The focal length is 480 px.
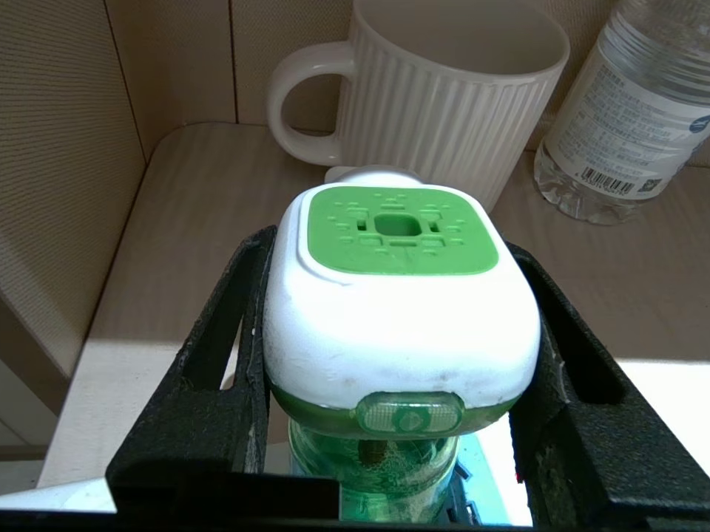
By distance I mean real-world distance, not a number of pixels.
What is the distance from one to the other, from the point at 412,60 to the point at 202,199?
0.453 feet

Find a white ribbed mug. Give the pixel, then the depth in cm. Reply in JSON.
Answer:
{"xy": [455, 97], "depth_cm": 19.0}

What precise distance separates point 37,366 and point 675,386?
0.27 metres

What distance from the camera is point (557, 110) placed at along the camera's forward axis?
0.30 metres

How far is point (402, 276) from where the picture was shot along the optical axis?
3.37 inches

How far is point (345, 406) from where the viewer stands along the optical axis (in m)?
0.08

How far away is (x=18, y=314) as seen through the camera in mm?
153

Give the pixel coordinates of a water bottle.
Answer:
(654, 103)

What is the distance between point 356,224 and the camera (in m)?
0.10

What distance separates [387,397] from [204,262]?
17.8 centimetres

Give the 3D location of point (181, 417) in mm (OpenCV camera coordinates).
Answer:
(-27, 23, 72)

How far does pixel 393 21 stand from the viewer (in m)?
0.24

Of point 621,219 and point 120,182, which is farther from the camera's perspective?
point 621,219

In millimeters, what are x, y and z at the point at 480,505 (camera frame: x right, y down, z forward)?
(39, 75, 150)

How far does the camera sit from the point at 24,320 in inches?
6.15

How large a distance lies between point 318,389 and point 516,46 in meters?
0.23

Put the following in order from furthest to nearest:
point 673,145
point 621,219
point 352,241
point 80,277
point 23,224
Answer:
point 621,219
point 673,145
point 80,277
point 23,224
point 352,241

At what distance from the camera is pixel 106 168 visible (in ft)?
0.73

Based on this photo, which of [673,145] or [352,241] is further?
[673,145]
